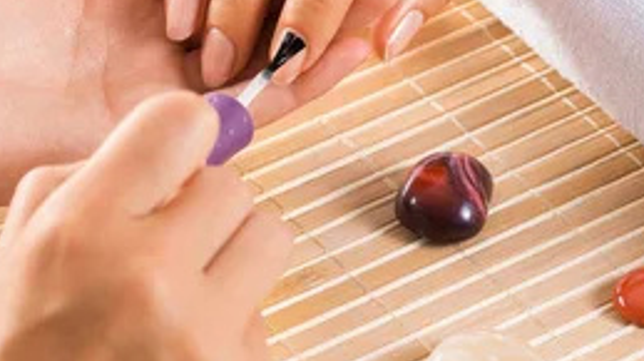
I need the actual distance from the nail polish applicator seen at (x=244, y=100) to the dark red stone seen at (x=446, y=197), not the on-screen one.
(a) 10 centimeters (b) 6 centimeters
(b)
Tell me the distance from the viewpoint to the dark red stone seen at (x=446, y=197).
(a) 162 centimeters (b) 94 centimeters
(b)
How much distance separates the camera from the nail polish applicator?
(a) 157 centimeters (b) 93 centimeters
(b)
